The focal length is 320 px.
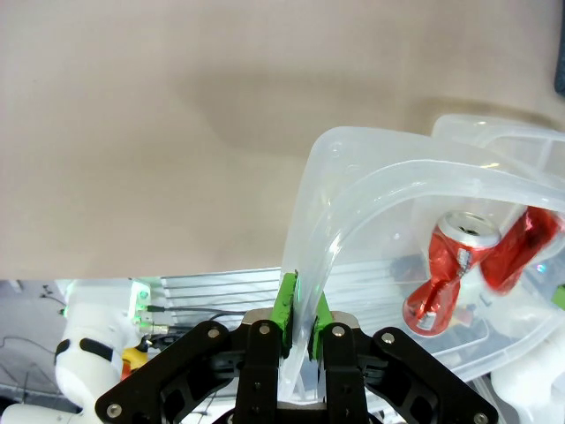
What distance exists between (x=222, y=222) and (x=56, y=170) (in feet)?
0.678

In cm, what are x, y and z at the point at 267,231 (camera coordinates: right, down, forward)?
(-1.9, 1.8, 39.0)

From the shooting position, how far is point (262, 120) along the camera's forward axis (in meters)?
0.310

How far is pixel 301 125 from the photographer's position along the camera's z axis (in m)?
0.320

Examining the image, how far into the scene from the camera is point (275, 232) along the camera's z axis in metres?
0.392

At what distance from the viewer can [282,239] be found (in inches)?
15.73

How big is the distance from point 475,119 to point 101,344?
2.047 feet

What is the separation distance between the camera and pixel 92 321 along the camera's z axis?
17.43 inches

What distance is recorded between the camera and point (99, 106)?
267mm

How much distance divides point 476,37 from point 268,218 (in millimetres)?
336

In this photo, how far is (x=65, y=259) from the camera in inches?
14.12

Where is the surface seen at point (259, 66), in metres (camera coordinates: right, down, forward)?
(-0.021, -0.141, 0.279)

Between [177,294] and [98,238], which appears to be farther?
[177,294]

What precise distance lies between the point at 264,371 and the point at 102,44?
30.0 centimetres

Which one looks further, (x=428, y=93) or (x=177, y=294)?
(x=177, y=294)

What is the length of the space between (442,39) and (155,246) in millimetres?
414

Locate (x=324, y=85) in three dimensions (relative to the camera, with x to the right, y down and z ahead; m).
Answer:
(0.042, -0.131, 0.299)

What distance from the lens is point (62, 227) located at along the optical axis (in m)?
0.332

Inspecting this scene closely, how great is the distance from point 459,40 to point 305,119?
0.206 m

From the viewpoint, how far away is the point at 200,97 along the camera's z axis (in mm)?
285

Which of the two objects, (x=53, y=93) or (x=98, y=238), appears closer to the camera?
(x=53, y=93)

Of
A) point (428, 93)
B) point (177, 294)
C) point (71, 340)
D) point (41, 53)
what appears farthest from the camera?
point (177, 294)

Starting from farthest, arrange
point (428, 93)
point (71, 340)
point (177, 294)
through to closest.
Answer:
point (177, 294), point (71, 340), point (428, 93)
